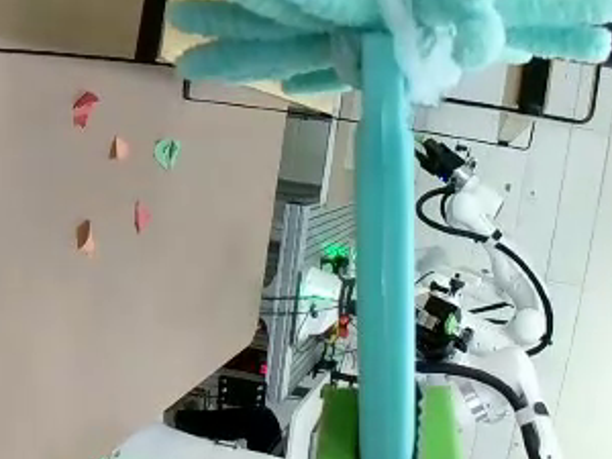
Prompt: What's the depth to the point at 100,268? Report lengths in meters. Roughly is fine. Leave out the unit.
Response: 0.66

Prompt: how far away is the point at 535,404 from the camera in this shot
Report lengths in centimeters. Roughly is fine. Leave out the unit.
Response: 115

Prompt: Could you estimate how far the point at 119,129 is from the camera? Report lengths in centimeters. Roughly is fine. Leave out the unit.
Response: 64

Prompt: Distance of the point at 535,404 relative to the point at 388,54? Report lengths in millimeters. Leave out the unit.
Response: 1133

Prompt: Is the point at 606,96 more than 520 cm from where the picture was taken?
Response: No.

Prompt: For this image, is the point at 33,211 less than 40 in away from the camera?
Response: Yes.

